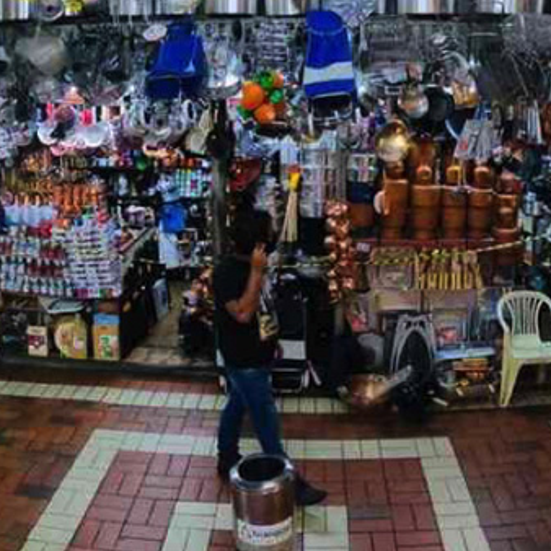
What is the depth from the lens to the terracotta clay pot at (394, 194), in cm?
608.2
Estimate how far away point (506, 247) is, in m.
6.34
